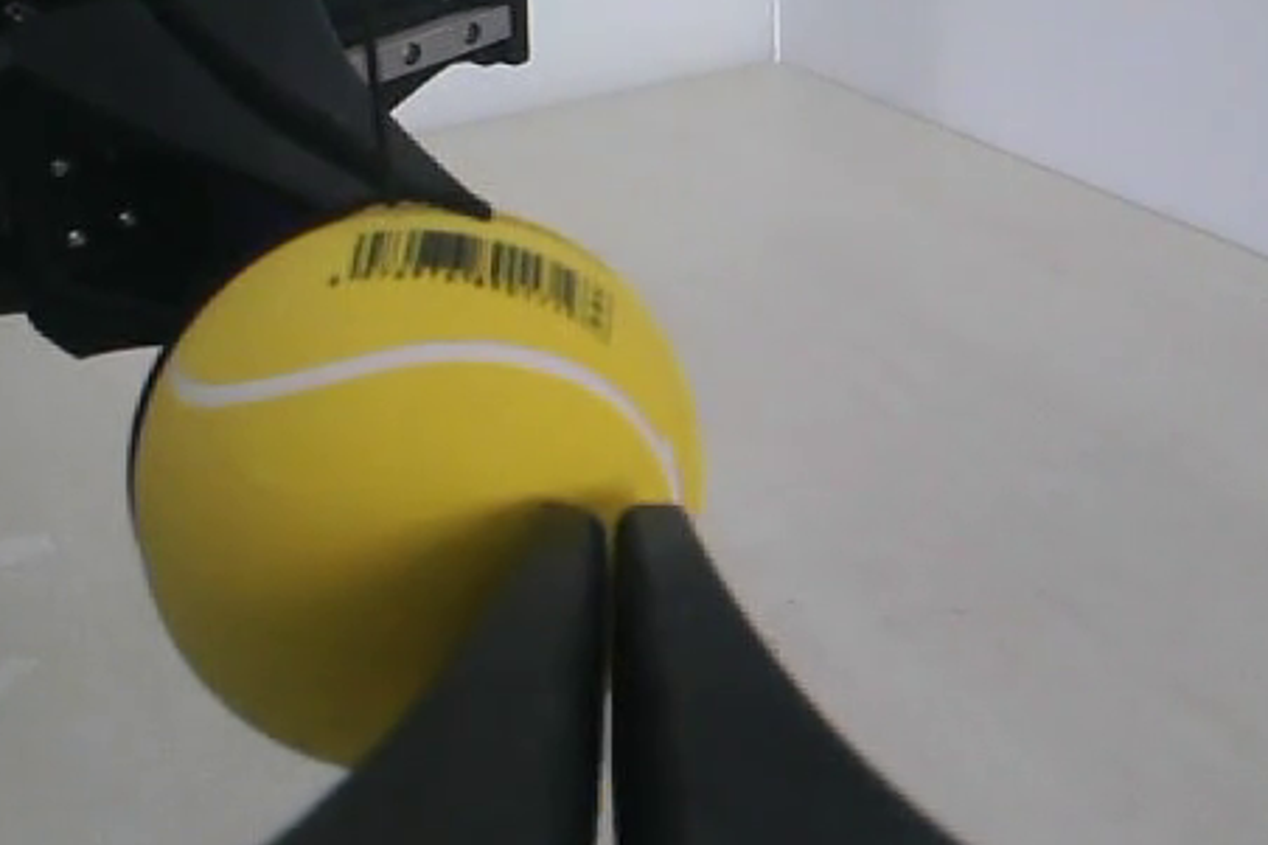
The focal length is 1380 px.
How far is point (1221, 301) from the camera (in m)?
0.662
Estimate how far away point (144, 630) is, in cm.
47.6
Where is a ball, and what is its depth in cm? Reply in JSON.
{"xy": [377, 487], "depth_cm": 11.3}
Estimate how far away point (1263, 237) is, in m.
0.694
